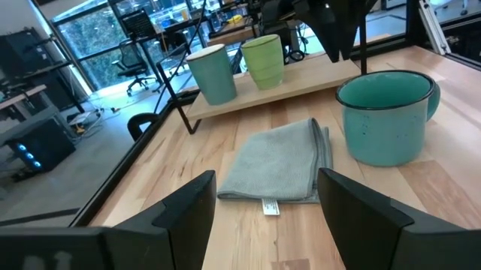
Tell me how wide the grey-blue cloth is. About 154 millimetres.
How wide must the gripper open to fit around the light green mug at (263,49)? Probably around 80 millimetres.
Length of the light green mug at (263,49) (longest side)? 120 millimetres.
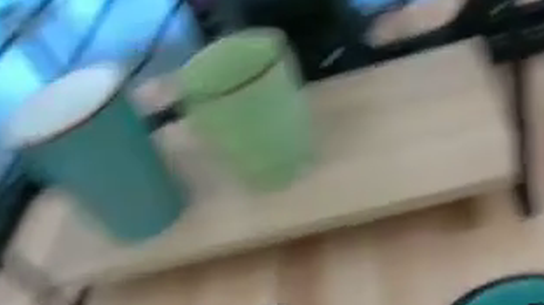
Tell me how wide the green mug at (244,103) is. About 87 millimetres.
